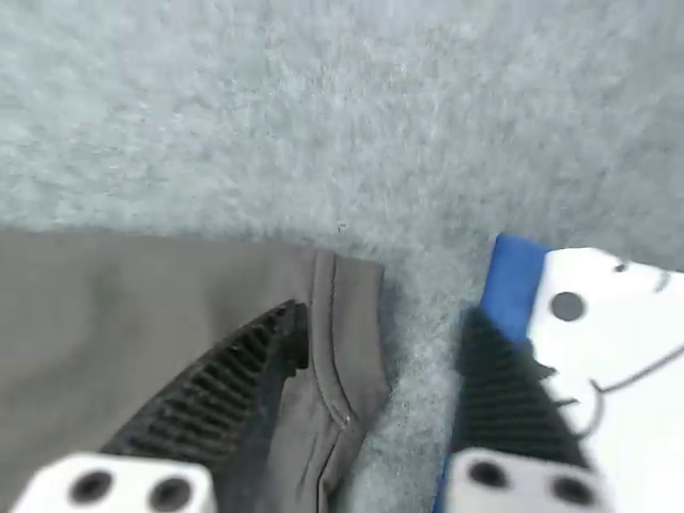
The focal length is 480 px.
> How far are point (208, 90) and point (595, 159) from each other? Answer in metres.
0.15 metres
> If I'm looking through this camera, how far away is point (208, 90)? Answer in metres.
0.19 metres
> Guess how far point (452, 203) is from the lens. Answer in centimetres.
19 centimetres
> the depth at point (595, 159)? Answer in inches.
8 inches
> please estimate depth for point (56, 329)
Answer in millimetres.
189 millimetres
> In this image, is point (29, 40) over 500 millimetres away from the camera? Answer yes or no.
No
